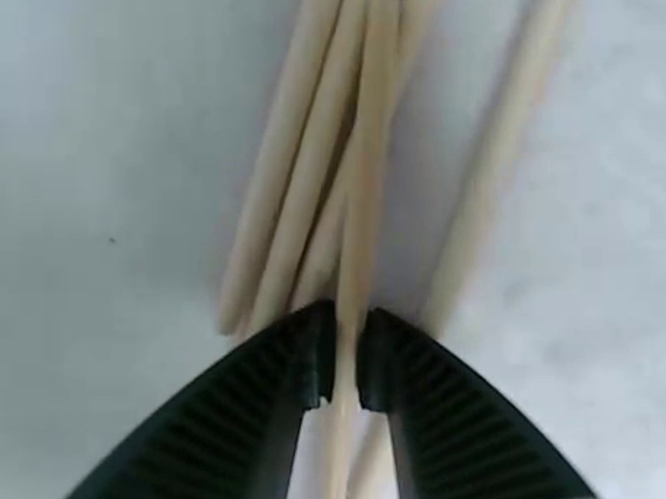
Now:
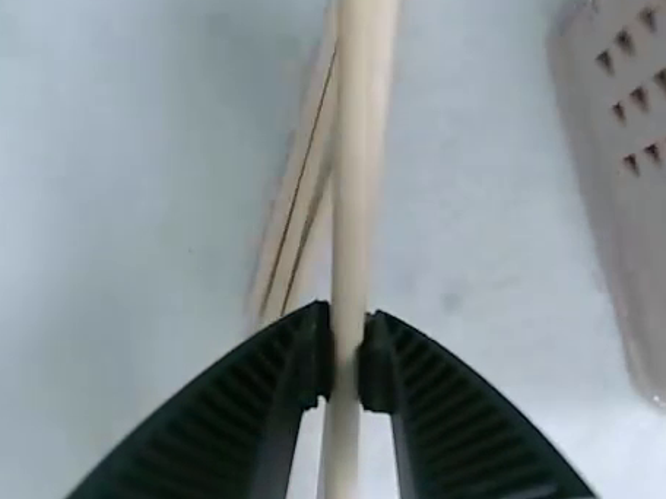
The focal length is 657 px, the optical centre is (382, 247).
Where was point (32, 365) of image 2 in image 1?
out of view
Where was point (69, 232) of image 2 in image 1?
out of view
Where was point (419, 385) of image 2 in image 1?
on the gripper
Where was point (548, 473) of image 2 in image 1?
on the gripper
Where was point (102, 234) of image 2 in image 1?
out of view
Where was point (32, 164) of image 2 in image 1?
out of view
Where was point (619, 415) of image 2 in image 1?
out of view
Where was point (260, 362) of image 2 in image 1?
on the gripper
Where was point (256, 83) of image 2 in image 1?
out of view
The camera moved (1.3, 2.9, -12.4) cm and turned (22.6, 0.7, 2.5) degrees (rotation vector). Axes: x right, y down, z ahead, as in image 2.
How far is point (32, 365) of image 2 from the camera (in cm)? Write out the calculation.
Match in image 1: out of view, so can't triangulate
Depth by eye: about 21.6 cm
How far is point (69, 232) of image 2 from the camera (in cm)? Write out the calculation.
Match in image 1: out of view, so can't triangulate
Depth by eye: about 21.7 cm
